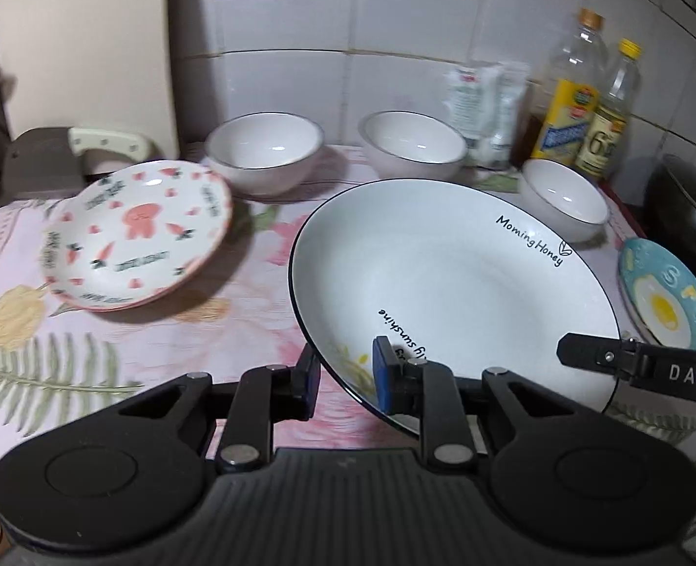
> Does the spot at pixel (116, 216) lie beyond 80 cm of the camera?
no
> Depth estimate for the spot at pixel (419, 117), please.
40.5 cm
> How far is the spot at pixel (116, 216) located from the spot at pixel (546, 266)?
39.5 cm
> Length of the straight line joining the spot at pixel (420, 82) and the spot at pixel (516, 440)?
43.4 cm
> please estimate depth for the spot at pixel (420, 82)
39.3 cm
